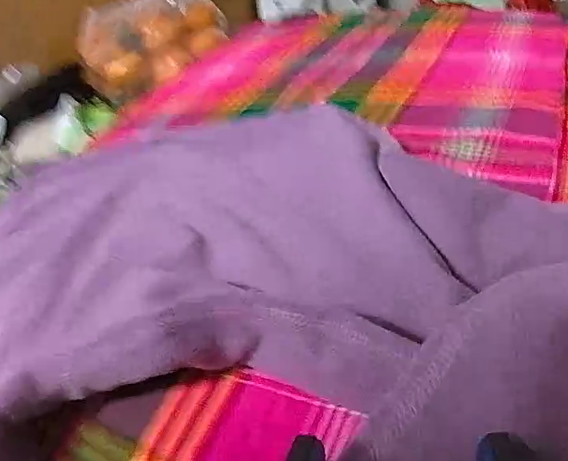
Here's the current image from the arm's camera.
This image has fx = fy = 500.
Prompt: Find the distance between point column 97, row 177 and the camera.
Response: Approximately 36.7 cm

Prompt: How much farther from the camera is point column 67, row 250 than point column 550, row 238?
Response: Approximately 13.2 cm

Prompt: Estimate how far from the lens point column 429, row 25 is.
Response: Approximately 43.4 cm

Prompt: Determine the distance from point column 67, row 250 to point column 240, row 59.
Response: Approximately 28.9 cm

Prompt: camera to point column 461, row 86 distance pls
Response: Approximately 31.6 cm

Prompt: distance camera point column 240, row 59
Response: Approximately 50.4 cm

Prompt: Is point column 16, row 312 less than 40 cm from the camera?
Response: Yes

